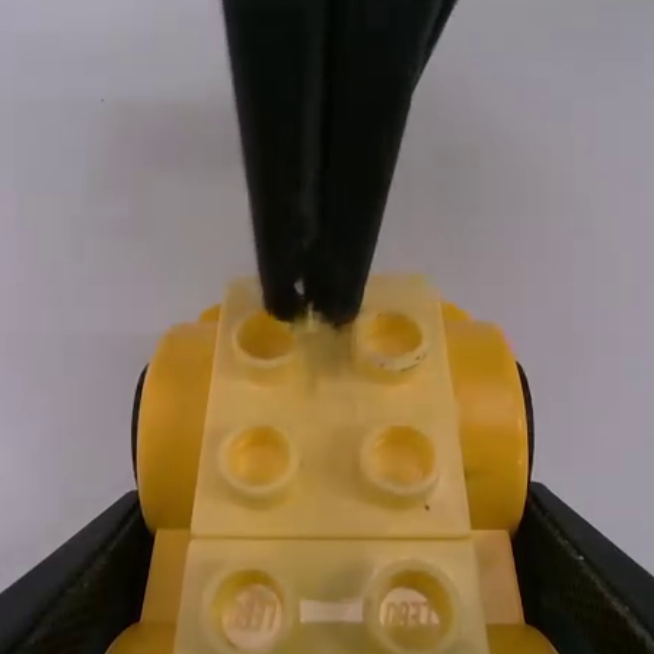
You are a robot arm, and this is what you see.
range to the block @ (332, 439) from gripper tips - 1.5in
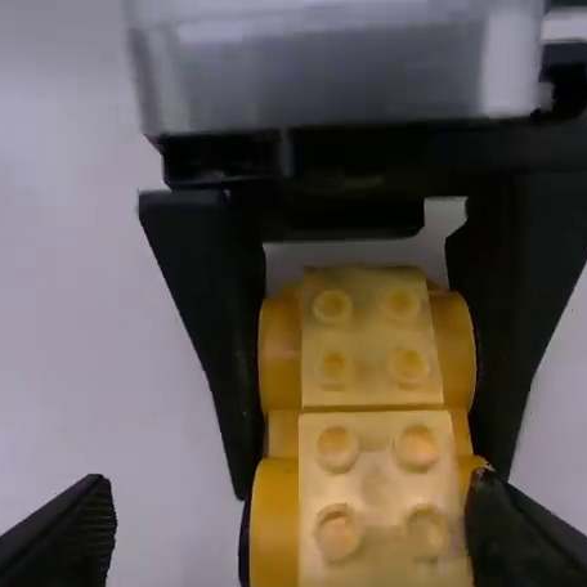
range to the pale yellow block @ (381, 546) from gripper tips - 0.8in
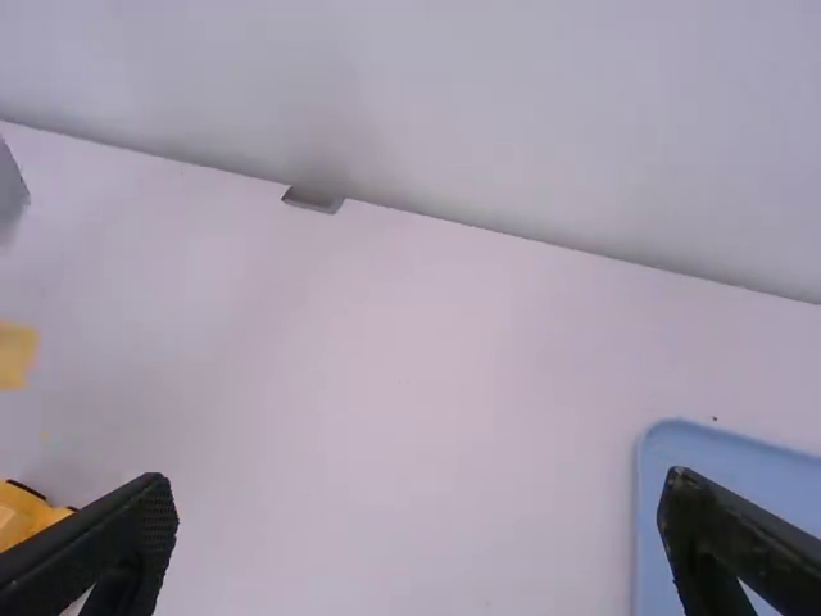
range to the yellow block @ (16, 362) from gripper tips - 8.6in
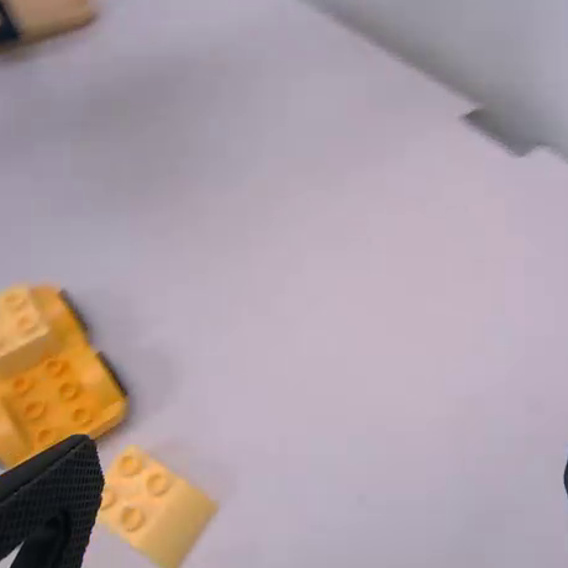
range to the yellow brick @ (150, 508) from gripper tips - 5.8in
